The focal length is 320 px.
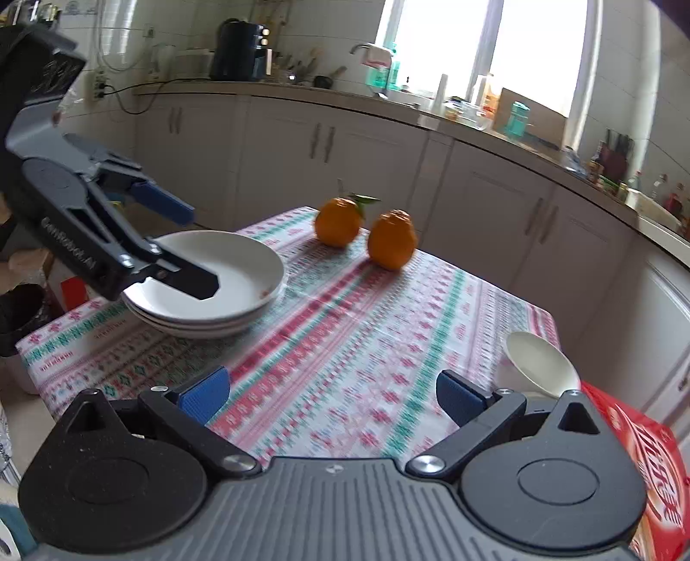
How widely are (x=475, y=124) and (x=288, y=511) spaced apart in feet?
4.12

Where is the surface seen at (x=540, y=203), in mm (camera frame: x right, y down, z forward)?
(688, -312, 885)

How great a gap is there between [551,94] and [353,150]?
1.10m

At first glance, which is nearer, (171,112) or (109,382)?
(109,382)

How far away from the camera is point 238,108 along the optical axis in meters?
1.16

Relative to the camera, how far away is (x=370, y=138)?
1.03 meters

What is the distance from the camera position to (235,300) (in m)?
0.35

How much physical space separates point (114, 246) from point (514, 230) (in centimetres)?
112.9

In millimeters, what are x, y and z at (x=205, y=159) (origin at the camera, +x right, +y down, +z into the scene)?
(-614, -652, 1337)

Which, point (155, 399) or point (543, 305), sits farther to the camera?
point (543, 305)

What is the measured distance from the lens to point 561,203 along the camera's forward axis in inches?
33.38

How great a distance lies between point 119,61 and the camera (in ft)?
3.48

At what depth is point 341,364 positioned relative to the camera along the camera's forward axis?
0.31 m

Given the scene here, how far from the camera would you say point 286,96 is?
41.43 inches

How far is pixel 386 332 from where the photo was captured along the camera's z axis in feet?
1.22

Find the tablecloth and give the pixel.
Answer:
[345,327]

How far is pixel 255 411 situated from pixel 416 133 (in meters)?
1.02

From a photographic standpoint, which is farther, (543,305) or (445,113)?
(445,113)
